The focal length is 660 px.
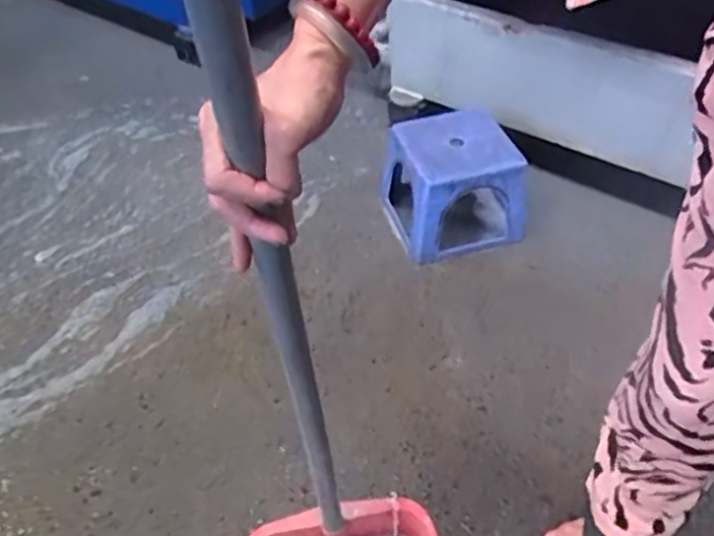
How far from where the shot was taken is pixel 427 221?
133.8 cm

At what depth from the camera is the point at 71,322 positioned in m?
1.281

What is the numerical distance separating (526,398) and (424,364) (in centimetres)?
19.2

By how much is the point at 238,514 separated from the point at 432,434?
0.340 m

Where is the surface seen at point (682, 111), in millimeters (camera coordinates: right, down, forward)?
(701, -336, 1443)

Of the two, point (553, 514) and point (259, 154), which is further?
point (553, 514)

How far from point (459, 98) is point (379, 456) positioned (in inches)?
31.87

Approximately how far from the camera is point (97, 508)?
1020 millimetres

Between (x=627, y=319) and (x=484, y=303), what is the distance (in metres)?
0.270

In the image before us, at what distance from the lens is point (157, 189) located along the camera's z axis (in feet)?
5.227

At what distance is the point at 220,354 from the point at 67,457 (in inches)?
12.12

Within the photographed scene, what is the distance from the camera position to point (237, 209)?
39.4 centimetres

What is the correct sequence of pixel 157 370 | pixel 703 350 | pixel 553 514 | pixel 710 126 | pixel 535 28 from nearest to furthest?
pixel 710 126
pixel 703 350
pixel 553 514
pixel 157 370
pixel 535 28

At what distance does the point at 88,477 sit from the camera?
3.445 feet

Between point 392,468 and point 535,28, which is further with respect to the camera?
point 535,28

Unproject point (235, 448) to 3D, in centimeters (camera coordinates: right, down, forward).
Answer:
(-20.3, 30.3, 109.8)

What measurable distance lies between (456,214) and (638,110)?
0.461 m

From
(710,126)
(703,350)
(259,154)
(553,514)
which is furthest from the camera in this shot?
(553,514)

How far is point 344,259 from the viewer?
1.369 metres

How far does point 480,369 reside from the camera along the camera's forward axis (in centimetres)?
120.6

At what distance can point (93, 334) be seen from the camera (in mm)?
1259

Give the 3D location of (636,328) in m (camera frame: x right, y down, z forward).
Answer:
(0.507, 0.110, 1.213)

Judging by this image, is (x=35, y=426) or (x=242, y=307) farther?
(x=242, y=307)
